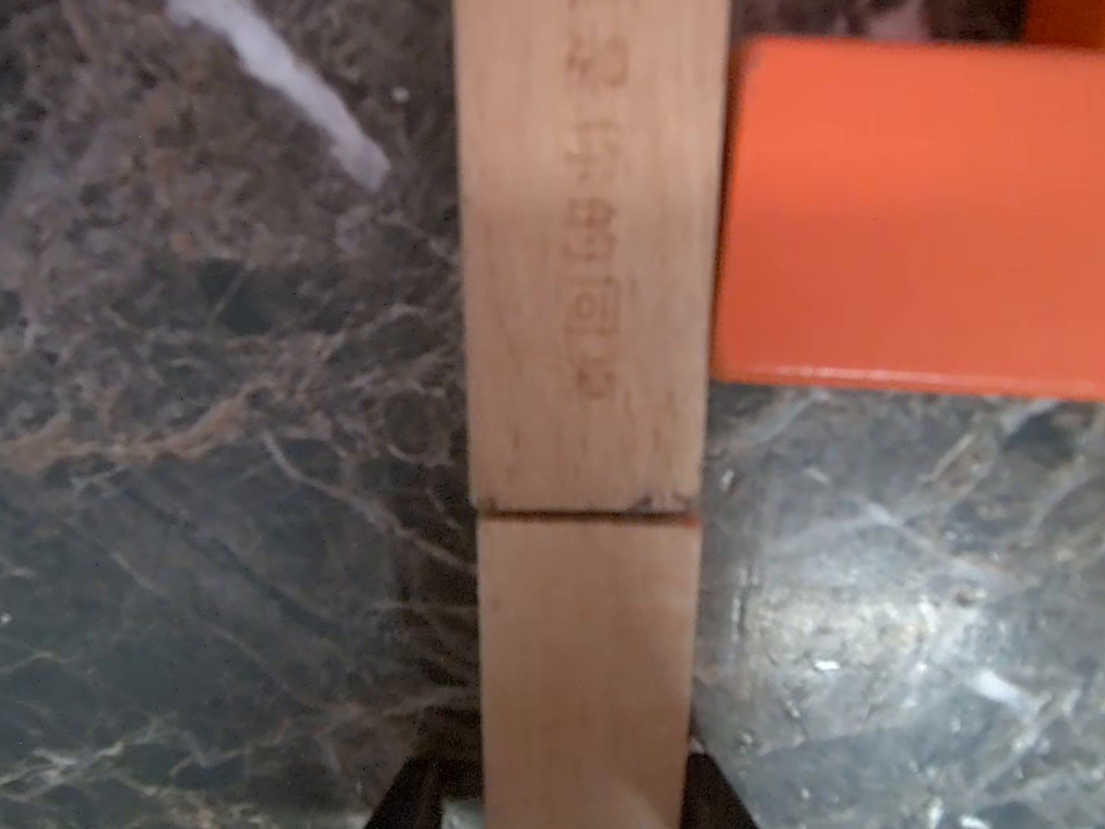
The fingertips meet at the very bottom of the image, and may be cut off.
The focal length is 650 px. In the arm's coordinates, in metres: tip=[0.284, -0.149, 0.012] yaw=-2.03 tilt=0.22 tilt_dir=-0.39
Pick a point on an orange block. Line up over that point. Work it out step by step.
Orange block: at (1004, 221)
Going straight down, the gripper lands at: (552, 791)
Error right in the image ~ 0.043 m
Error up in the image ~ 0.076 m
Image right, in the arm's axes = (cos(yaw), sin(yaw)) = (cos(-2.03), sin(-2.03)) = (-0.443, -0.896)
Image up, in the arm's axes = (-sin(yaw), cos(yaw)) = (0.896, -0.443)
Move = error right * image right + error up * image up = 0.043 * (-0.443, -0.896) + 0.076 * (0.896, -0.443) = (0.049, -0.072) m
Goal = tip + move = (0.284, -0.149) + (0.049, -0.072) = (0.333, -0.221) m
Length of the move = sqrt(0.049**2 + (-0.072)**2) = 0.087 m
Lined up before moving (within 0.02 m)? 0.087 >= 0.02, so no
